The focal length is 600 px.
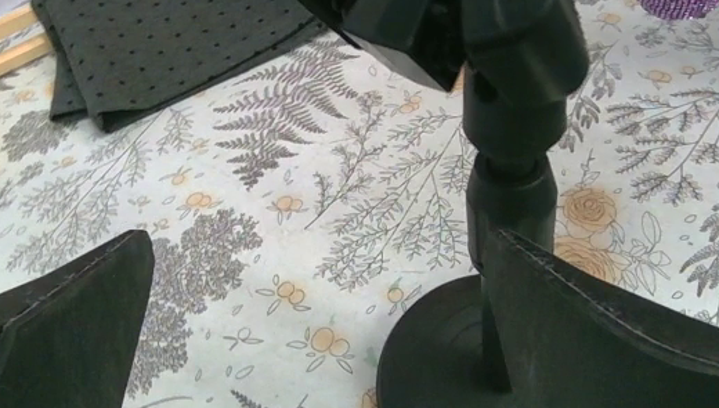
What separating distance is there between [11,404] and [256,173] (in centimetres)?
30.2

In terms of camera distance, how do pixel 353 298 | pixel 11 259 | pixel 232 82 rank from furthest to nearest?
pixel 232 82, pixel 11 259, pixel 353 298

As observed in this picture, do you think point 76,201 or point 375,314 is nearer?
point 375,314

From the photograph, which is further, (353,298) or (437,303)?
(353,298)

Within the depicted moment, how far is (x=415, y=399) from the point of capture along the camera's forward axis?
0.258 meters

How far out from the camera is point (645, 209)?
31.9 centimetres

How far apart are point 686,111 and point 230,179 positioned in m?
0.281

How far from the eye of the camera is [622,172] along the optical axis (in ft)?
1.103

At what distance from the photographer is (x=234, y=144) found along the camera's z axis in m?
0.399

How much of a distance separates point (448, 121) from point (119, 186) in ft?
0.727

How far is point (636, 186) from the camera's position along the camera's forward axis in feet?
1.081

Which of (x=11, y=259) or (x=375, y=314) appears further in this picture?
(x=11, y=259)

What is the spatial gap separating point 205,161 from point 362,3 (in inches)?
12.46

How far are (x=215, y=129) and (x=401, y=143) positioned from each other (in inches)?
5.29

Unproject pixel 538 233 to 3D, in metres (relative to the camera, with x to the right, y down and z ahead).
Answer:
(0.047, 0.007, 0.162)

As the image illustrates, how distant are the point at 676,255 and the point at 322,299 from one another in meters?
0.177

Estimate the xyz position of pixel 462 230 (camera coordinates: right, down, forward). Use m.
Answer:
(0.055, 0.014, 0.328)

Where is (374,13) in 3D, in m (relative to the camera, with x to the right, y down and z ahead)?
(0.002, -0.031, 0.094)

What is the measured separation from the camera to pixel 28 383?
3.37 inches

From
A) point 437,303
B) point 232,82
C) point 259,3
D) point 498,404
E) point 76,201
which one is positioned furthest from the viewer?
point 259,3

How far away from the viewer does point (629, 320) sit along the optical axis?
0.295 ft

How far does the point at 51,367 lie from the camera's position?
9.3 centimetres

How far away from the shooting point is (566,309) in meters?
0.102
